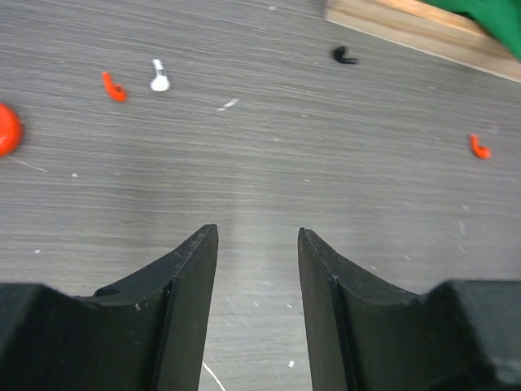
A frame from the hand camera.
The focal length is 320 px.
Operator: Compute the depth of the white earbud at column 159, row 85 in camera coordinates. Reply in plain English.
Robot: The distance from the camera to the white earbud at column 159, row 85 is 0.304 m.
Operator: The wooden stand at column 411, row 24: left or right of the hand? Reply in plain English.
Robot: Relative to the gripper, the wooden stand is on the right.
Operator: Determine the left-right offset of the white earbud at column 159, row 85 from the fingertips. Reply in plain English.
Robot: Relative to the jaws, the side-to-side position of the white earbud at column 159, row 85 is 0.095 m to the left.
Operator: Would you say the black earbud at column 340, row 50 is less than 0.4 m from the gripper's fingertips? Reply YES or NO.
Robot: YES
Operator: Would the hand remain short of the wooden stand following a 0.5 m forward move along its axis? Reply YES or NO.
Robot: NO
